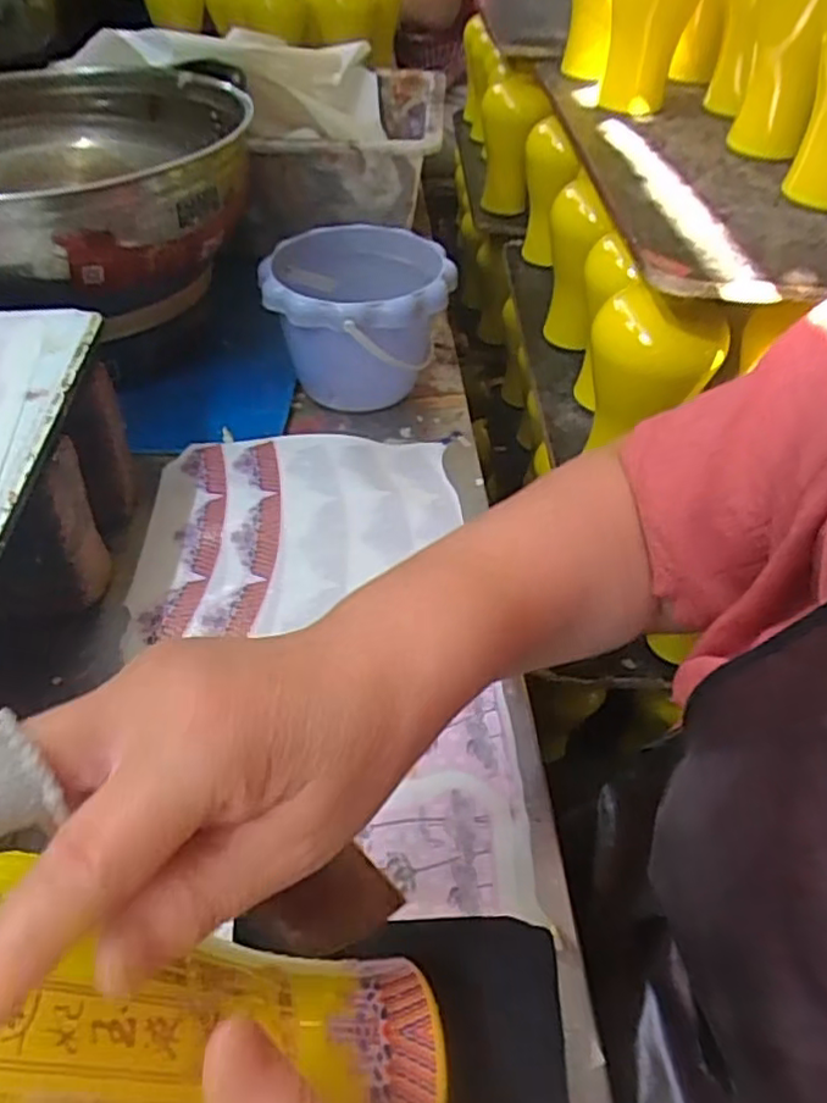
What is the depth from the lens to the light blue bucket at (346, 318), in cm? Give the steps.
Opposite edges: (258, 284), (457, 284)
True span across the view ≈ 16.8 cm
Apparent span = 457 - 258 = 199 px
Focal length ≈ 750 px
Distance from the camera = focal length × true span / apparent span = 750 × 16.8 / 199 = 63.3 cm
